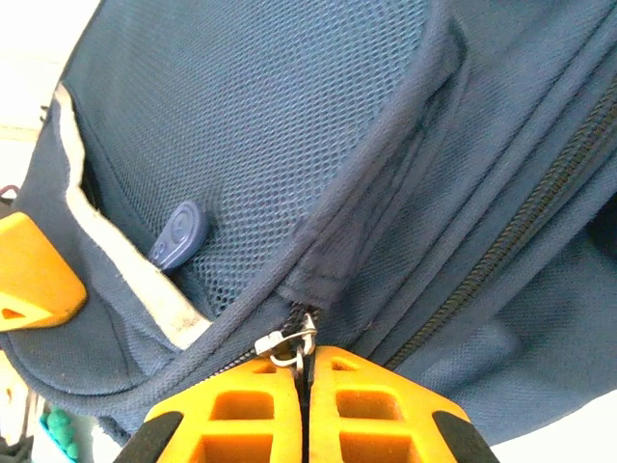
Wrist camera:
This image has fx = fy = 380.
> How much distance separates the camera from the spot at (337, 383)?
0.072 m
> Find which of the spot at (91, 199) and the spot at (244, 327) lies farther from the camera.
the spot at (91, 199)
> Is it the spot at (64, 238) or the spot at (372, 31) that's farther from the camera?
the spot at (64, 238)
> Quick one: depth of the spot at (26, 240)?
0.124 m
